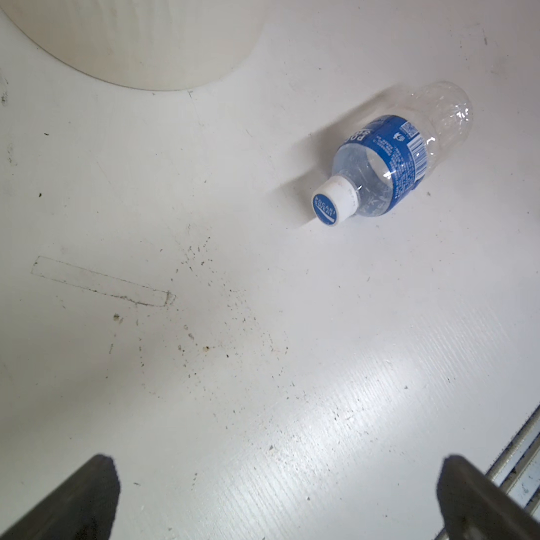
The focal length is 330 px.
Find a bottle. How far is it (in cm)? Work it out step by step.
Position in the image: (393, 152)
Edges: (365, 126), (417, 185)
Size in the image = √((417 − 365)² + (185 − 126)²) = 79 px
Actual size ≈ 6.0 cm
Depth = focal length × actual size / size in the image = 330 × 6.0 / 79 = 25.1 cm
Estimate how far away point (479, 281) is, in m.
0.328
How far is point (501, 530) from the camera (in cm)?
6.9
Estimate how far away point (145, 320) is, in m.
0.227
